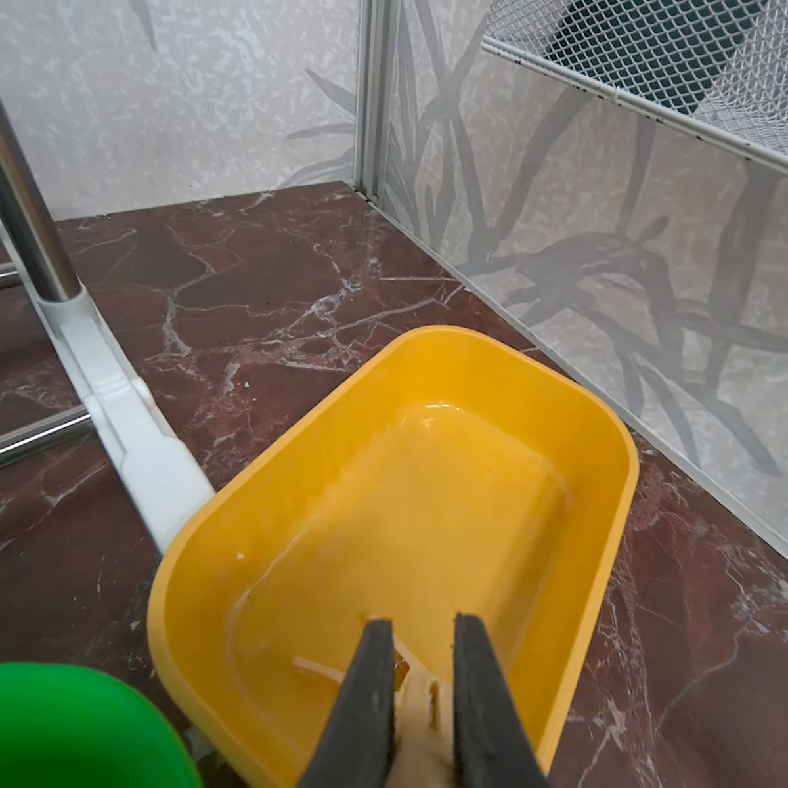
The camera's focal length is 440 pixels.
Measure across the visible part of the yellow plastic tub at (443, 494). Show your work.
Physical span ≈ 17.2 cm
Opposite edges: (201, 509), (592, 628)
Span in the image = √((592 − 201)² + (628 − 509)²) = 409 px
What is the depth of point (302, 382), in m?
0.340
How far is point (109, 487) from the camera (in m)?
0.260
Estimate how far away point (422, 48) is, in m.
0.504
